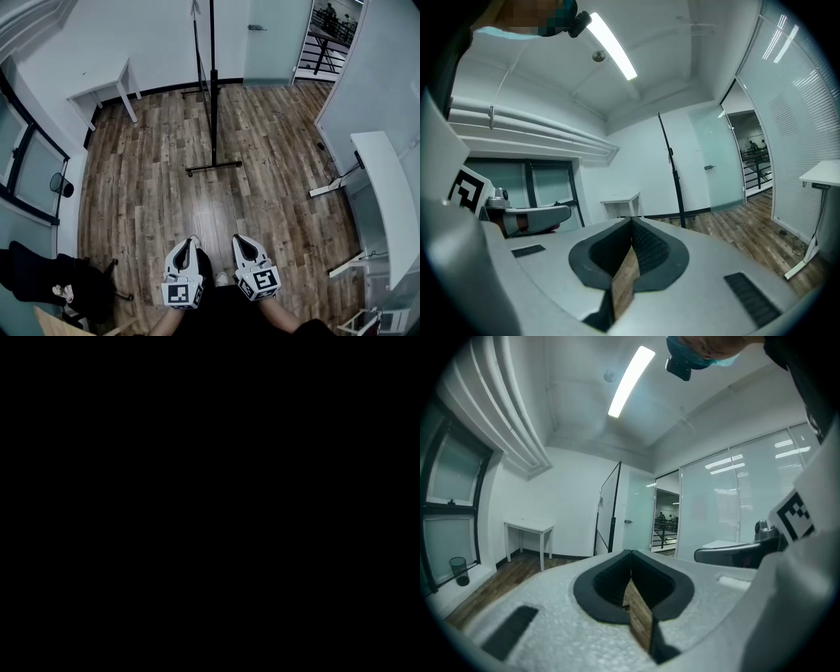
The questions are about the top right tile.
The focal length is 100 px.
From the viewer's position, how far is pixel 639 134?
2553 millimetres

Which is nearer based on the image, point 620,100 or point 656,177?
point 656,177

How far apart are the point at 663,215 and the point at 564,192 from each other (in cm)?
234.8

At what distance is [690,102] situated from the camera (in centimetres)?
204.4

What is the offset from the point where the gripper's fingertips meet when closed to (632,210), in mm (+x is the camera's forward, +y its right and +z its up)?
(1867, 29, -854)

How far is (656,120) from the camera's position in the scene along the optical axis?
237.0 cm

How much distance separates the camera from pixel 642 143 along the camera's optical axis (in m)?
2.516

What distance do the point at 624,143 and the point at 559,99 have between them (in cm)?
198.5

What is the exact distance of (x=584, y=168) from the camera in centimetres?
208.6

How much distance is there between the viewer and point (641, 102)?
260.9 cm

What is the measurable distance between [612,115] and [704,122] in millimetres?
2680

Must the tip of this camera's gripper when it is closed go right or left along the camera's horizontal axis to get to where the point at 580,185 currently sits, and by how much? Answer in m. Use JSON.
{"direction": "left", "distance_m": 1.048}

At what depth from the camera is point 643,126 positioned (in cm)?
251.4

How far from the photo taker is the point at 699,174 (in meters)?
1.948

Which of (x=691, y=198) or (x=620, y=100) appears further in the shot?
(x=620, y=100)

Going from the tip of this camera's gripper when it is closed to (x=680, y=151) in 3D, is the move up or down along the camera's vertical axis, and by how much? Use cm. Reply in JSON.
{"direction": "up", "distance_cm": 43.0}

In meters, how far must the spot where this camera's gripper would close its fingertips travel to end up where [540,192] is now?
2.112

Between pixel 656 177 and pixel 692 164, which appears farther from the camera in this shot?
pixel 656 177

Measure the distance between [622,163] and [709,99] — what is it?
9.546ft

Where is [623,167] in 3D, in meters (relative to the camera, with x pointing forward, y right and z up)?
(2.740, -0.227, -0.001)

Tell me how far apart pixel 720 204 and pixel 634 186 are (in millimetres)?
2165

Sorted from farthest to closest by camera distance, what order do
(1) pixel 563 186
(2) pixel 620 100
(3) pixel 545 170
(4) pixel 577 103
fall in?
(2) pixel 620 100, (4) pixel 577 103, (1) pixel 563 186, (3) pixel 545 170

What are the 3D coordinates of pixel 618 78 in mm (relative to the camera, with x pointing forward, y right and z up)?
(1838, -312, 2082)

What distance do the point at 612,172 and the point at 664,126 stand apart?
1.913 meters

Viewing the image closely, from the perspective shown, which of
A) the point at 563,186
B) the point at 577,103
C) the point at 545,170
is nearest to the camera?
the point at 545,170

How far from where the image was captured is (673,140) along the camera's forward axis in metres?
2.195

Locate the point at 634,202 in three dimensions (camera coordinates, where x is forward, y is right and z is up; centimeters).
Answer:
(258.5, 8.1, -93.9)
